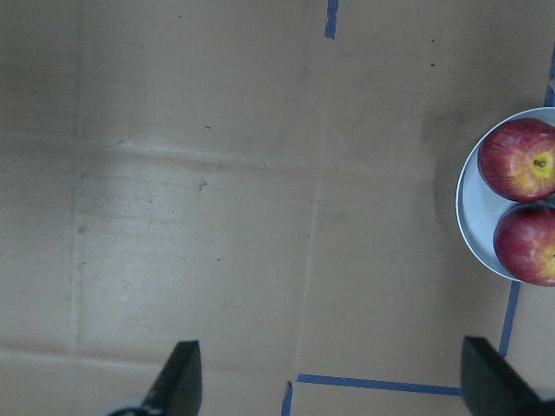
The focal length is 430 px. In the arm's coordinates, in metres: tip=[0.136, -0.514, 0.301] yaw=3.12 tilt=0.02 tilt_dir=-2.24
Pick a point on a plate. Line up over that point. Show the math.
Plate: pixel (469, 227)
Going straight down, the gripper lands at: (306, 226)
Gap right in the picture ≈ 0.175 m
Gap up in the picture ≈ -0.003 m
Picture right, in the arm's axes = (cos(yaw), sin(yaw)) = (cos(3.12), sin(3.12)) = (-1.000, 0.022)
Picture up, in the arm's axes = (-sin(yaw), cos(yaw)) = (-0.022, -1.000)
Move = gap right × picture right + gap up × picture up = 0.175 × (-1.000, 0.022) + (-0.003) × (-0.022, -1.000) = (-0.175, 0.007) m
Goal = tip + move = (0.136, -0.514) + (-0.175, 0.007) = (-0.039, -0.507) m
Distance to move = √((-0.175)² + 0.007²) = 0.175 m
Lined up before the move (within 0.02 m)? 0.175 ≥ 0.02, so no
